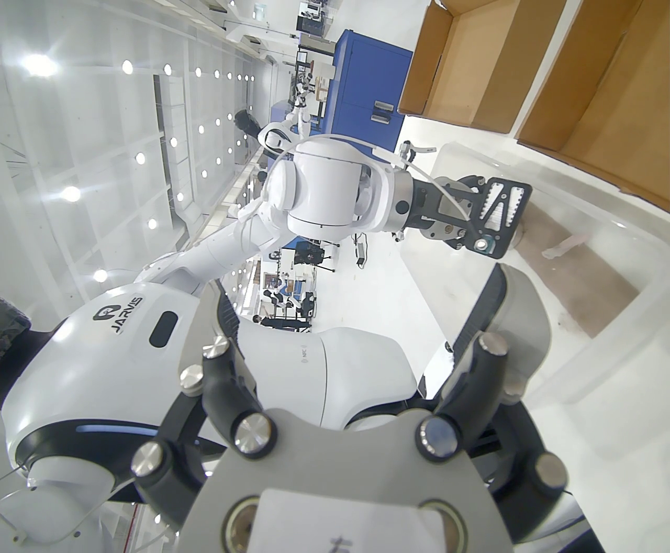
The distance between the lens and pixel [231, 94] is 623cm.
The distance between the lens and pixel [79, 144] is 310cm.
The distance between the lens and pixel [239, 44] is 575cm.
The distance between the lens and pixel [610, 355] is 23cm.
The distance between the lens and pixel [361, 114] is 131cm.
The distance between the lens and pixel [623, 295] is 22cm.
